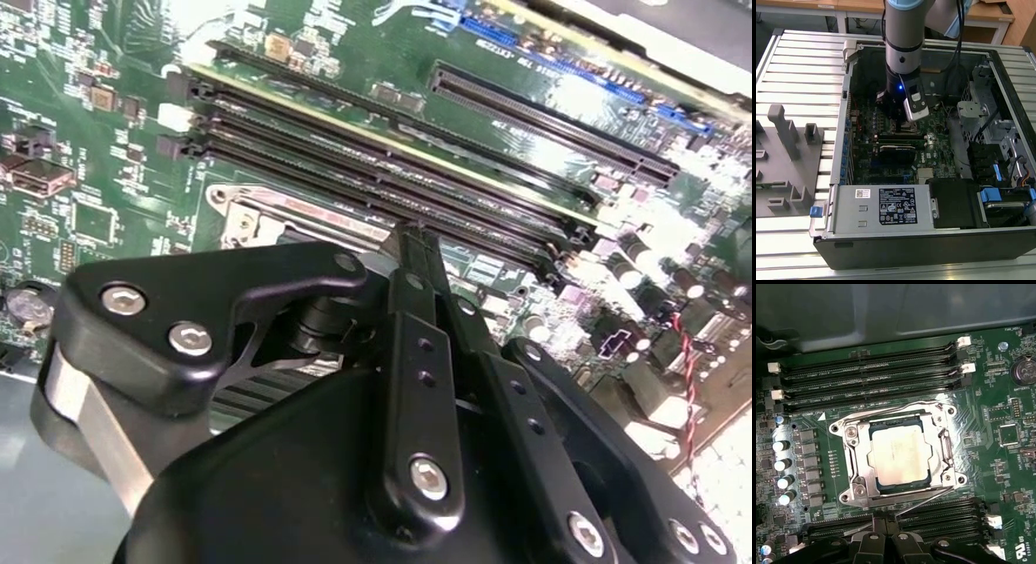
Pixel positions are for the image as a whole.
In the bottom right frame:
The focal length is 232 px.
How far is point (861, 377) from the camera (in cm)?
18.4
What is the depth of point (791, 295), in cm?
11.9
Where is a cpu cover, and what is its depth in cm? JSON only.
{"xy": [855, 453], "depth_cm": 17.9}
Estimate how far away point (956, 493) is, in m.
0.185
